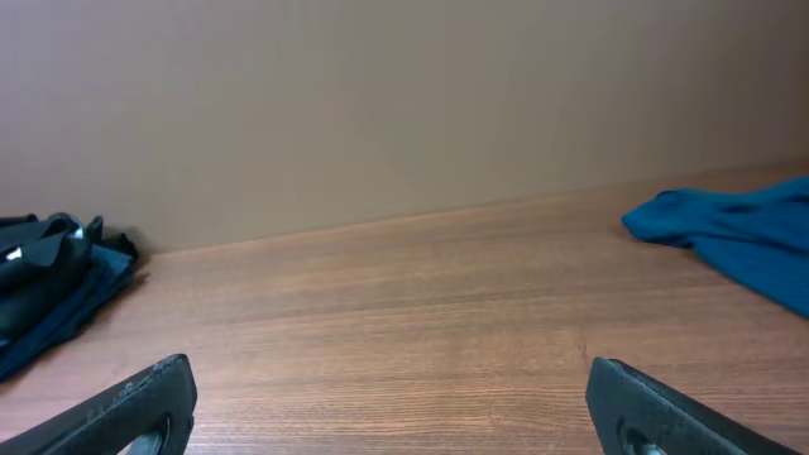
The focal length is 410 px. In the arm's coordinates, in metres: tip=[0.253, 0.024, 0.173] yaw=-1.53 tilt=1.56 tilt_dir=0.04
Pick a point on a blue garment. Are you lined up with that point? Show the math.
Blue garment: pixel (741, 234)
Where the gripper would land if lowered straight down: below the picture
Gap right in the picture ≈ 0.302 m
Gap up in the picture ≈ 0.285 m
Picture right, in the arm's axes = (cos(yaw), sin(yaw)) = (cos(-1.53), sin(-1.53)) = (0.041, -0.999)
Picture up, in the arm's axes = (-sin(yaw), cos(yaw)) = (0.999, 0.041)
Move = gap right × picture right + gap up × picture up = 0.302 × (0.041, -0.999) + 0.285 × (0.999, 0.041) = (0.297, -0.290) m
Goal = tip + move = (0.253, 0.024) + (0.297, -0.290) = (0.550, -0.266) m
Distance to move = √(0.297² + (-0.290)²) = 0.415 m
Lined up (within 0.02 m)? 0.415 ≥ 0.02, so no
